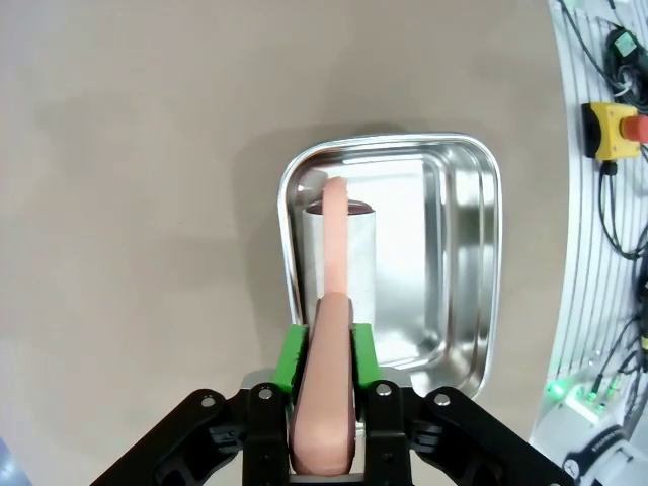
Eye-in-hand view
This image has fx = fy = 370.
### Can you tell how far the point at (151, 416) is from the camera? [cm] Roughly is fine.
26

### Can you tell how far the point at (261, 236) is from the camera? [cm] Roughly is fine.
24

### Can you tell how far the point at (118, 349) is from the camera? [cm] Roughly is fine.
24

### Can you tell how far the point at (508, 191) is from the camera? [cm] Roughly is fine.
26

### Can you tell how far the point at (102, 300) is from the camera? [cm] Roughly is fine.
23

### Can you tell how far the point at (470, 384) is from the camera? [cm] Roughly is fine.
24

